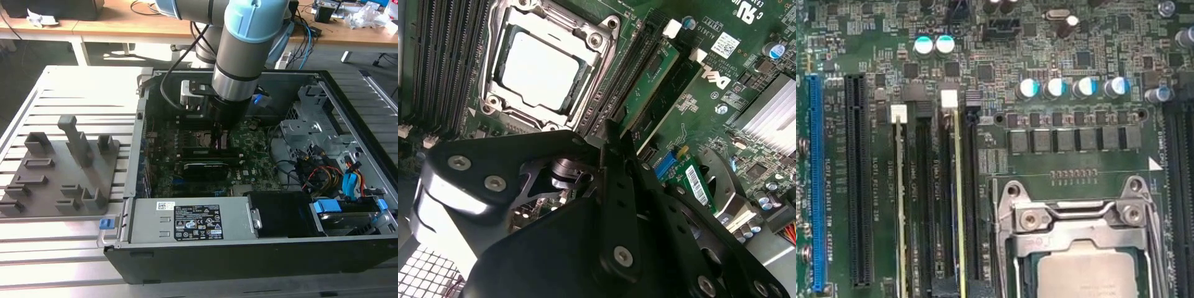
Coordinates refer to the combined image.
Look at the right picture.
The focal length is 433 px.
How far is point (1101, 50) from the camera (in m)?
0.199
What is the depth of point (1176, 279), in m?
0.192
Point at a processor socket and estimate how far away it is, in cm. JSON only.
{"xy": [1092, 269], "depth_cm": 18.5}
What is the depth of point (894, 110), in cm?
17.3
